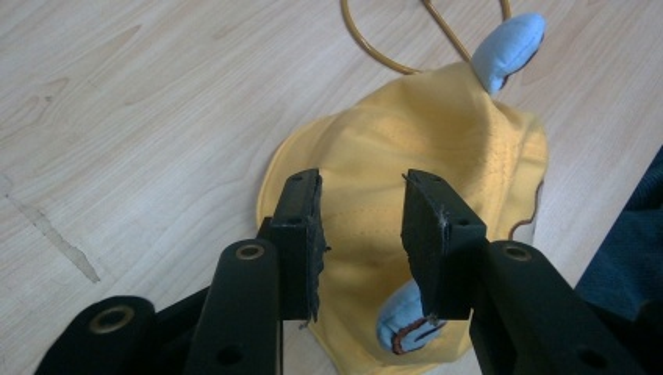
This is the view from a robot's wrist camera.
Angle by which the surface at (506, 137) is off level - 9 degrees
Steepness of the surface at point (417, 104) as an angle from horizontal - 73 degrees
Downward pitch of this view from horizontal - 74 degrees
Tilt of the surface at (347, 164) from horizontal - 29 degrees
